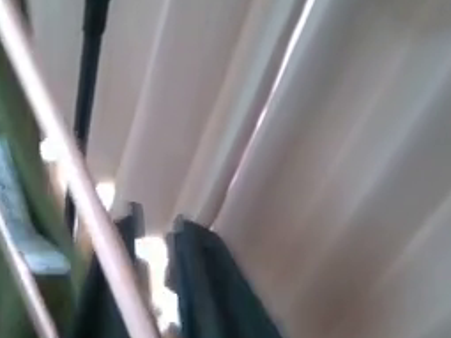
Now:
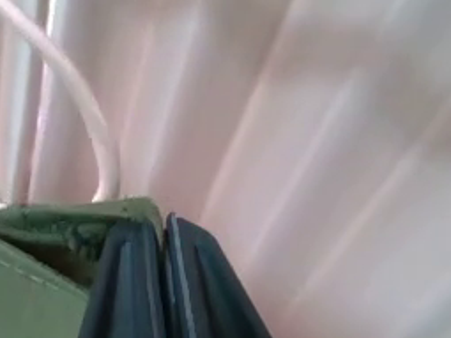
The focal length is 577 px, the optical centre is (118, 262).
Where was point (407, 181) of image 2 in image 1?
out of view
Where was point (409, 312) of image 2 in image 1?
out of view
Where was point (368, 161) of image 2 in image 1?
out of view
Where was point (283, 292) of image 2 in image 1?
out of view
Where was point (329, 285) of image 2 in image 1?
out of view
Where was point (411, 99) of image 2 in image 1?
out of view
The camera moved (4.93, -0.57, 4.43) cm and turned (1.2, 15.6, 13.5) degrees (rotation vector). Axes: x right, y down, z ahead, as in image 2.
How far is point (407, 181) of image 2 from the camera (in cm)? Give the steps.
In image 1: out of view, so can't triangulate
Depth by eye ≈ 57.5 cm
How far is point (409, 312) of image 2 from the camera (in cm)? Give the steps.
In image 1: out of view, so can't triangulate
Depth by eye ≈ 67.9 cm
